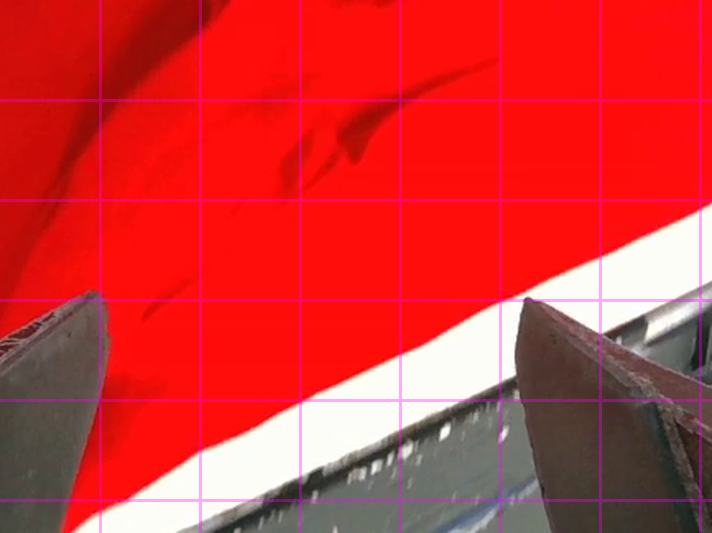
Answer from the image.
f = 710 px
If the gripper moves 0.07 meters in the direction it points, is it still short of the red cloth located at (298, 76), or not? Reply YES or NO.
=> YES
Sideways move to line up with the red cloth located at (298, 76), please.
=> About 0.005 meters to the left.
